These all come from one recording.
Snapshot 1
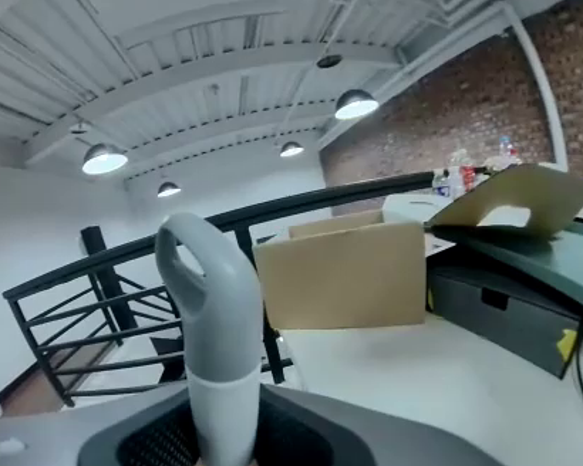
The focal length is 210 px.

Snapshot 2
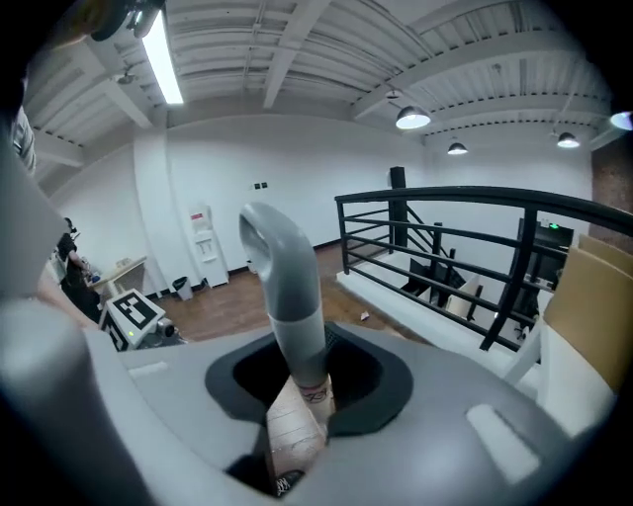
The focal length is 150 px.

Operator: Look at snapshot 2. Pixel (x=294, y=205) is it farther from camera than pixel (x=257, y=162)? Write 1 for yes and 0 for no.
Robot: 1
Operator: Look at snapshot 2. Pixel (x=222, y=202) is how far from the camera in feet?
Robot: 6.8
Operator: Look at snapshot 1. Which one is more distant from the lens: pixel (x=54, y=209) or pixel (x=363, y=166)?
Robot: pixel (x=363, y=166)
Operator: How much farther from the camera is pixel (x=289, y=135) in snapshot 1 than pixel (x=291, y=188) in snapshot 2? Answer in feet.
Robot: 12.3
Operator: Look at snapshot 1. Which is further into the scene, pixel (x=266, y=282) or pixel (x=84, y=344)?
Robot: pixel (x=84, y=344)
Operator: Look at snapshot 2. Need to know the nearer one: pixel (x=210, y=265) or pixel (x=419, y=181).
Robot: pixel (x=210, y=265)
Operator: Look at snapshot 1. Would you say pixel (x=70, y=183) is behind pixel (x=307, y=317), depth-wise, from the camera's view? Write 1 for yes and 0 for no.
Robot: 1
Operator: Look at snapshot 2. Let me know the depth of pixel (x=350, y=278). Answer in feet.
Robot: 5.4
